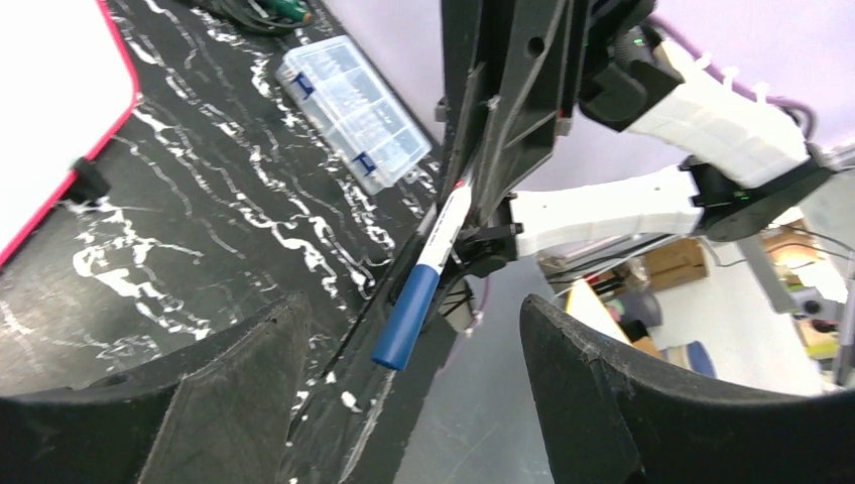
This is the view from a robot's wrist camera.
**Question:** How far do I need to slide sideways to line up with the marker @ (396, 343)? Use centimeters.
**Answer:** Left: 0.5 centimetres

